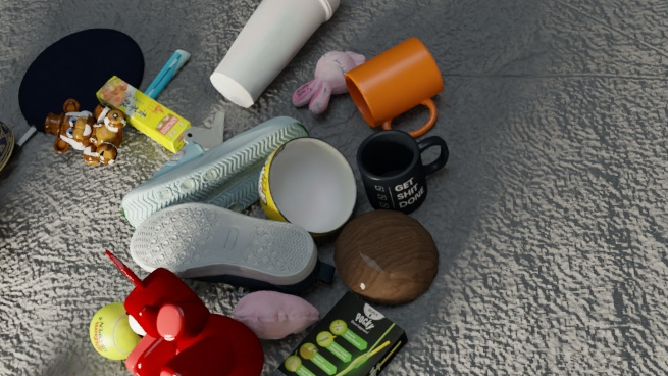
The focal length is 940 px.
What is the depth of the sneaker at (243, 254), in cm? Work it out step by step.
Opposite edges: (130, 238), (334, 270)
Actual size parallel to the image plane ≈ 23.8 cm
Size in the image = √((334 − 130)² + (270 − 238)²) = 206 px
Depth = focal length × actual size / size in the image = 940 × 23.8 / 206 = 108.6 cm
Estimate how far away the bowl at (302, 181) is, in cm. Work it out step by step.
Opposite edges: (315, 138), (315, 238)
Actual size parallel to the image plane ≈ 11.7 cm
Size in the image = 238 − 138 = 100 px
Depth = focal length × actual size / size in the image = 940 × 11.7 / 100 = 110.0 cm
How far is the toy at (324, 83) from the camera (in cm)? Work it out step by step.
Opposite edges: (359, 53), (312, 114)
Actual size parallel to the image plane ≈ 10.0 cm
Size in the image = √((359 − 312)² + (114 − 53)²) = 77 px
Depth = focal length × actual size / size in the image = 940 × 10.0 / 77 = 122.1 cm
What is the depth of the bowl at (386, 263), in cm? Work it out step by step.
Opposite edges: (333, 257), (439, 257)
Actual size parallel to the image plane ≈ 11.7 cm
Size in the image = 439 − 333 = 106 px
Depth = focal length × actual size / size in the image = 940 × 11.7 / 106 = 103.8 cm
